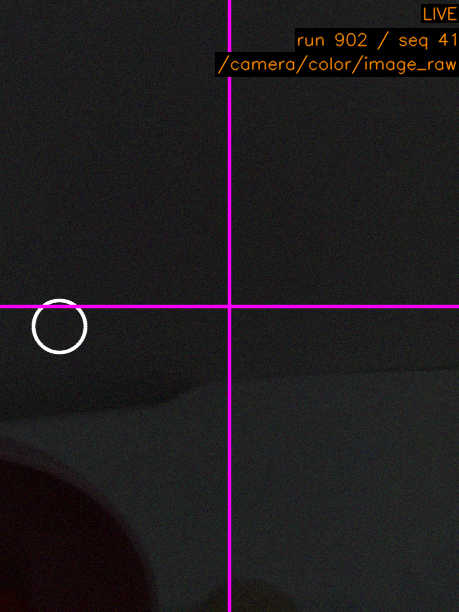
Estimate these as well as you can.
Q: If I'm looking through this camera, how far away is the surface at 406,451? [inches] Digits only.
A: 18.6
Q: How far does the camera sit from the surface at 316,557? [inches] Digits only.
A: 14.9
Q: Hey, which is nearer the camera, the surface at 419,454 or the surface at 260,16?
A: surface at 260,16
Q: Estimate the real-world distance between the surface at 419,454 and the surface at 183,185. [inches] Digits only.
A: 11.1
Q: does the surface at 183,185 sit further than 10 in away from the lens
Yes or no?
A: Yes.
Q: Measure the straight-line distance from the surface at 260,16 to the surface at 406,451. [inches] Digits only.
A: 13.4
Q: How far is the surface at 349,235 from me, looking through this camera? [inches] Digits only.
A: 18.3
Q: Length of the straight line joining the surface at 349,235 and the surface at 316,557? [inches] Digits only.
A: 9.3
